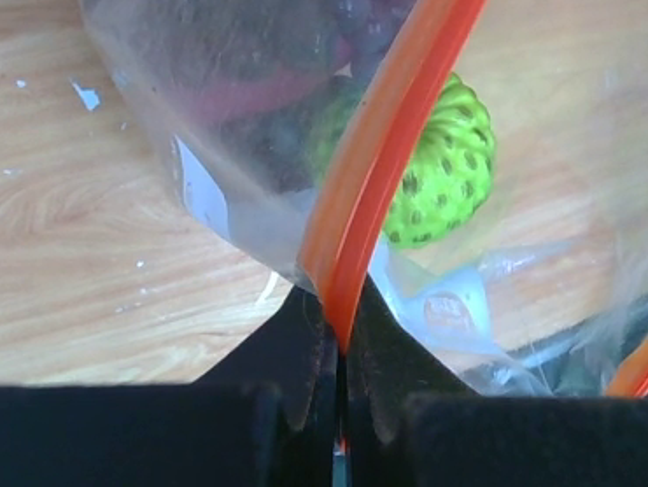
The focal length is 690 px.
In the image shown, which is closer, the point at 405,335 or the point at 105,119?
the point at 405,335

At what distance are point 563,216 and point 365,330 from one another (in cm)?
39.5

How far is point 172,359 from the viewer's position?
0.369 m

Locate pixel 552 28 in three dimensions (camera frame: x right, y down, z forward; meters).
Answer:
(0.142, -0.133, 0.410)

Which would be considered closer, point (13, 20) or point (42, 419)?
point (42, 419)

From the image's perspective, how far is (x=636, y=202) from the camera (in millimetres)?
494

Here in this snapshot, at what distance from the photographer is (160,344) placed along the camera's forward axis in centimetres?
36.4

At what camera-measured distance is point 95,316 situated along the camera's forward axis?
343 mm

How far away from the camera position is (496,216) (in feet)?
1.432

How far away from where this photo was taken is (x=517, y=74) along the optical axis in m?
0.410

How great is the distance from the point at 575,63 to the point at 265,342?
1.286ft

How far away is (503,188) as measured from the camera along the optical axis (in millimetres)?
433

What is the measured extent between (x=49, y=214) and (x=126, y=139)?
0.049m

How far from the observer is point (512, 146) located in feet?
1.395

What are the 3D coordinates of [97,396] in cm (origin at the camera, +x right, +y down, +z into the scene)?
(-1.1, 0.8, 3.6)

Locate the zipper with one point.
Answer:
[403, 63]

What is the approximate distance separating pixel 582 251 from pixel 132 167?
1.048ft

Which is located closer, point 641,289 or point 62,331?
point 62,331
